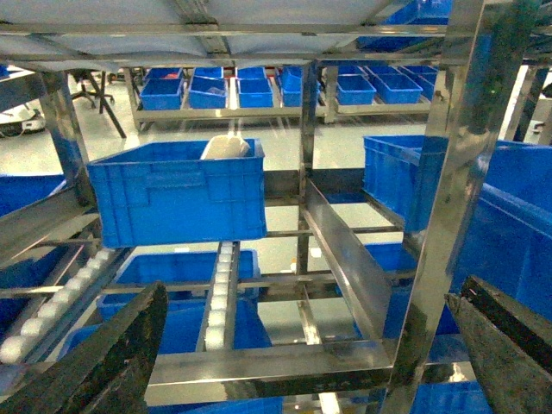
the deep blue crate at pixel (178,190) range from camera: 62.8 centimetres.
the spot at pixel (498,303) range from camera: 8.5 centimetres.
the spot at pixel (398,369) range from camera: 38.3 centimetres.
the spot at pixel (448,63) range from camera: 24.7 centimetres.
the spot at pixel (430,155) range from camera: 27.8 centimetres.
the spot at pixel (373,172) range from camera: 98.9 centimetres.
